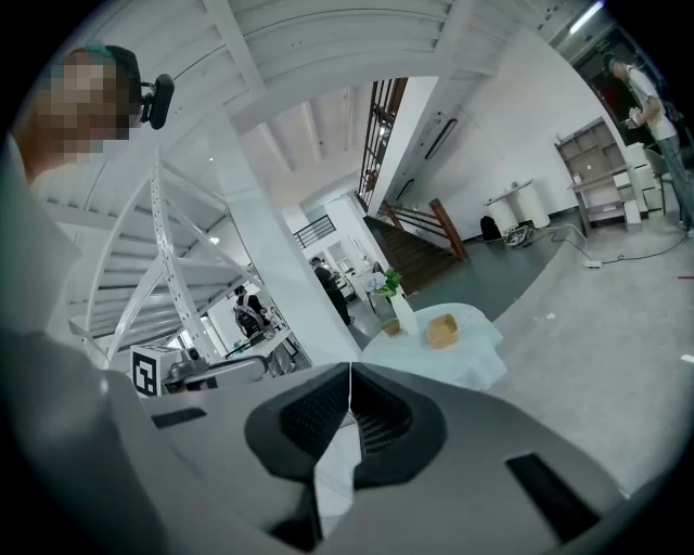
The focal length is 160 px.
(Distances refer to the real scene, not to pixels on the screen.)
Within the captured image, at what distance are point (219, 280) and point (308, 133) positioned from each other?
679.8 cm

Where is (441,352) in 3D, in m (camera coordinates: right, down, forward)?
(0.325, 0.254, 0.512)

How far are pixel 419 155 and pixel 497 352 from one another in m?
4.566

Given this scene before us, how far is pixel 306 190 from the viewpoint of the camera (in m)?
6.414

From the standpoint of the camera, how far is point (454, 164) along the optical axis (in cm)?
286.5

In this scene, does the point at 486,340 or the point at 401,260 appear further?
the point at 401,260

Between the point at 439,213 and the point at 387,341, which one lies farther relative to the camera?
the point at 439,213

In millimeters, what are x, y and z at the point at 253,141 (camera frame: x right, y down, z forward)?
(-3201, -4629, 3970)

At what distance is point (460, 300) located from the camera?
5.306 feet

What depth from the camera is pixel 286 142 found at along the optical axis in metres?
4.765

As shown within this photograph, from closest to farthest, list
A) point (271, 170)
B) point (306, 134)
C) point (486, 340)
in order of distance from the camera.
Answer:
point (486, 340), point (306, 134), point (271, 170)

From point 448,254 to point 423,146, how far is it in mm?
2552

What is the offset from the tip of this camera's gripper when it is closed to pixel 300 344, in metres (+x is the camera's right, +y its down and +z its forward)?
(-0.243, 0.266, 0.678)

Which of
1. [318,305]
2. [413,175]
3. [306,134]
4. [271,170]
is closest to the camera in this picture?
[318,305]

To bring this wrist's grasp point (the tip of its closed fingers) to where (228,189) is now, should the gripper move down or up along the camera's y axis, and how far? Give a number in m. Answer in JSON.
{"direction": "up", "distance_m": 0.592}

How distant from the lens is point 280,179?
6257 mm

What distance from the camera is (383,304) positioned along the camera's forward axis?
3234 millimetres

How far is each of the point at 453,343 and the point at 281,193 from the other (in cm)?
783.4

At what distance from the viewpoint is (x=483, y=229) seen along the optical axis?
2.866 metres

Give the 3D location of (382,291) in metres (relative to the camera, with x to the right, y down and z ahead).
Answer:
(0.138, 0.042, 0.697)

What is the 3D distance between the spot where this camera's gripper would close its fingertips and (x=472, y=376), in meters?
0.518

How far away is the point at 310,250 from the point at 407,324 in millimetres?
6070

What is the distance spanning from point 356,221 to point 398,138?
1850mm

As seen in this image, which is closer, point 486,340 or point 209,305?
point 486,340

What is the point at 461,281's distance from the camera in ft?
6.714

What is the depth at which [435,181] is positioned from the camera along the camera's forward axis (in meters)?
3.761

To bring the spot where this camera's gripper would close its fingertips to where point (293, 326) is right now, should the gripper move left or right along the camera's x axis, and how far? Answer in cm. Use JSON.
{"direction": "left", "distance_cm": 27.7}
